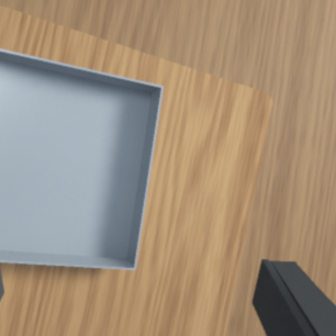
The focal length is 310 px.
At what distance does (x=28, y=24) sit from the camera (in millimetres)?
313

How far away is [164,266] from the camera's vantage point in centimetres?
39.7

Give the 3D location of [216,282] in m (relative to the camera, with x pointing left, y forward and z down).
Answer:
(-0.061, 0.431, 0.153)

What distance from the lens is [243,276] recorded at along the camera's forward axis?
0.45 m

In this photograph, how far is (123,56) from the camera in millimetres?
360

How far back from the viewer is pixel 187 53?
39.4 cm

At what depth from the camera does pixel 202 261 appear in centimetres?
42.0

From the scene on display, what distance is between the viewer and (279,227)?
1.537 feet

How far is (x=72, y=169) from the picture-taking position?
34.0 centimetres

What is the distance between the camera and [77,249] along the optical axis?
13.67 inches
